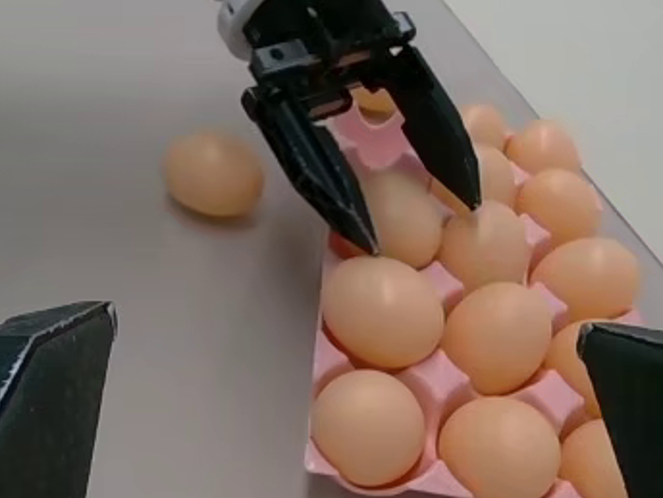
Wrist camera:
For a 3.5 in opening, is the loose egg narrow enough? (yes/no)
yes
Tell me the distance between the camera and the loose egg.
13.5 in
